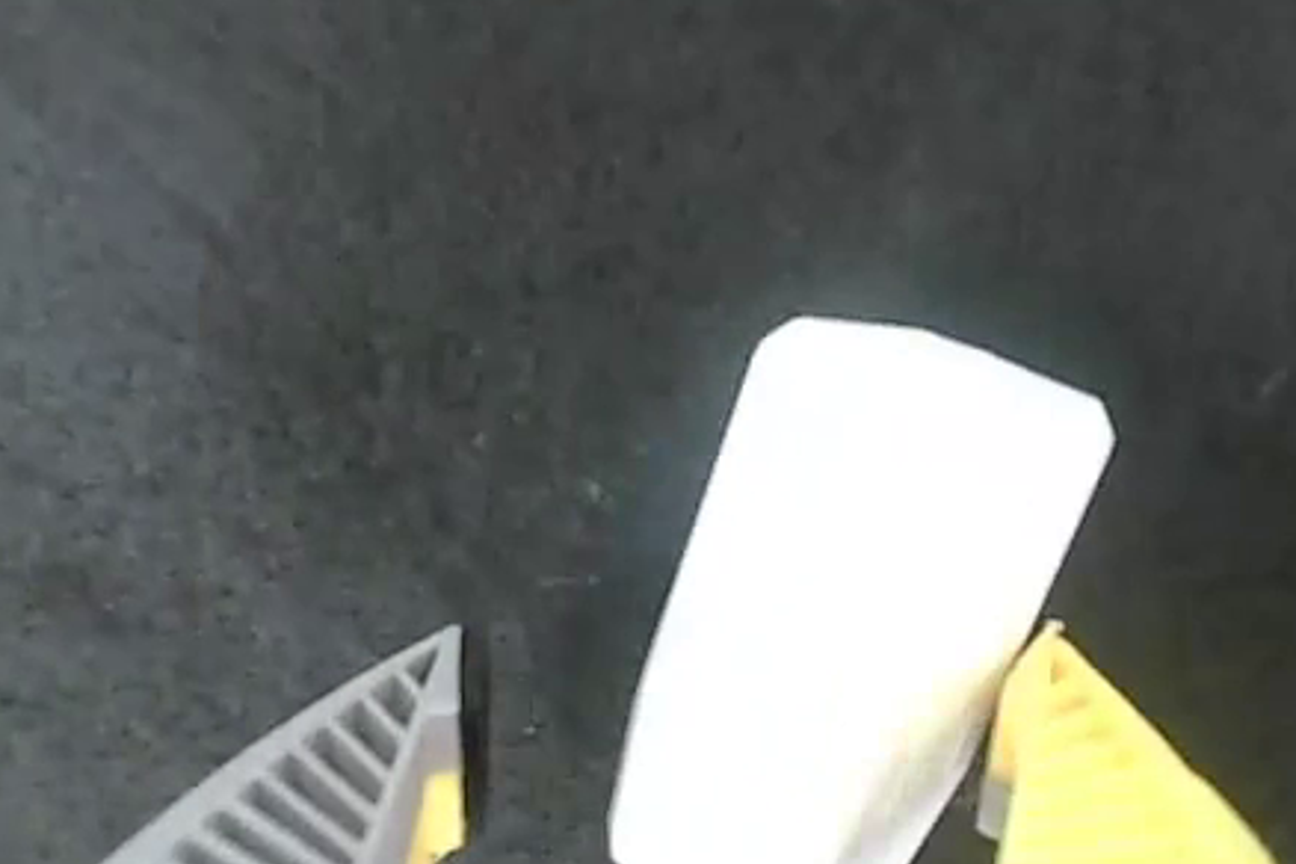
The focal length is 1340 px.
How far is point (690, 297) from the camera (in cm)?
12.0
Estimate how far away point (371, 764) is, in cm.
10.7
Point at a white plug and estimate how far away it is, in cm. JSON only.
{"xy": [859, 628], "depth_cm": 11.1}
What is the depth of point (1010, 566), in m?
0.114
